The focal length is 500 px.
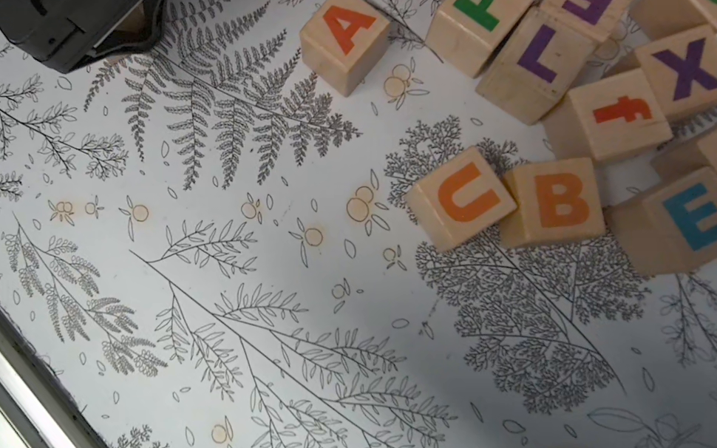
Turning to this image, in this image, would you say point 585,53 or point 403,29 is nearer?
point 585,53

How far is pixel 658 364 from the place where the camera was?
0.805ft

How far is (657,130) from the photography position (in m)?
0.228

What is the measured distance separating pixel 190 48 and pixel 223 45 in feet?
0.060

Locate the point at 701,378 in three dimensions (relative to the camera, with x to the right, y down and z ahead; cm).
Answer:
(13.4, 5.8, 24.6)

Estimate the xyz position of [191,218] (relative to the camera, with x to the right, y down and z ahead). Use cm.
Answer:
(-8.4, -0.2, 23.8)

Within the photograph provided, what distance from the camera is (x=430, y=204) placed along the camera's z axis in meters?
0.218

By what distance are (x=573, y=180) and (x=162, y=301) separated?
18.5 cm

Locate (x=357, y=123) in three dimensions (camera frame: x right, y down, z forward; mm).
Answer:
(-3, -46, 251)

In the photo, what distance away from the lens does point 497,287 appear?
0.803 ft

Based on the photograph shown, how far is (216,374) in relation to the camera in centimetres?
22.9

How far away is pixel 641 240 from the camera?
0.235 meters

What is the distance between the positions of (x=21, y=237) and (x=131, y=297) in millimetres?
70

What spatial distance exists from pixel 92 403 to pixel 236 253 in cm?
9.9

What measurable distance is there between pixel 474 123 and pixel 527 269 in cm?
6.7

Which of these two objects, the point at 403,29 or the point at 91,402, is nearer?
the point at 91,402

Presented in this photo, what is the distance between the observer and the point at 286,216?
242 millimetres

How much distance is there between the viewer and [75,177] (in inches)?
9.28

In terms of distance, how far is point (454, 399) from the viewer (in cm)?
23.7

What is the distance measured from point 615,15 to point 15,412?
0.325 metres
